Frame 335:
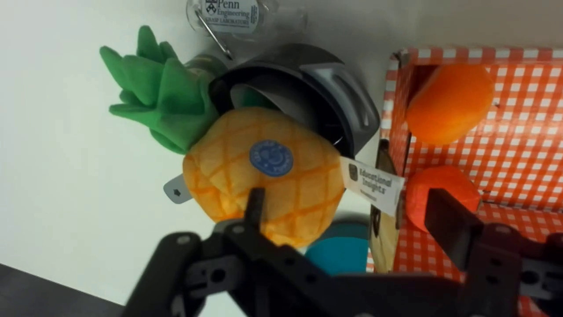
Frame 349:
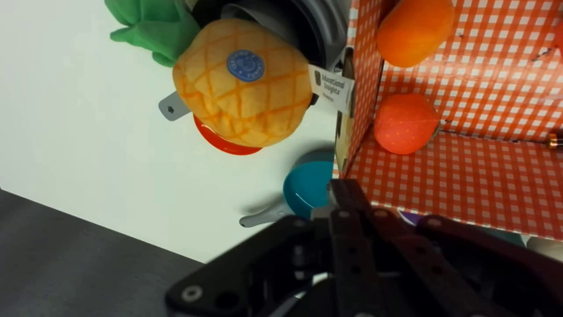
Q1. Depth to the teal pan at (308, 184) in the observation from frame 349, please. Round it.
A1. 40 centimeters from the camera.

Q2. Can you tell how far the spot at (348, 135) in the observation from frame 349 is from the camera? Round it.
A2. Roughly 21 centimeters.

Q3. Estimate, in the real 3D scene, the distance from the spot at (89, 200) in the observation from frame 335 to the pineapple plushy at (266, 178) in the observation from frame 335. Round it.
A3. Just about 38 centimeters.

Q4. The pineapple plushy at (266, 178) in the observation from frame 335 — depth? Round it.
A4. The depth is 17 centimeters.

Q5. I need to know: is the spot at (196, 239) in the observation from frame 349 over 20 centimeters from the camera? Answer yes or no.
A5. Yes

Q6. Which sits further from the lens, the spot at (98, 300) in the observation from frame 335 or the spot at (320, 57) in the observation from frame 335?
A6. The spot at (98, 300) in the observation from frame 335 is the more distant one.

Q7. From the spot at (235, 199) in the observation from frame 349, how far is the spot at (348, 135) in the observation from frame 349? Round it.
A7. ~29 centimeters

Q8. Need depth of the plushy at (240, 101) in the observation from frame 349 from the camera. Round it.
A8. Somewhere near 19 centimeters.

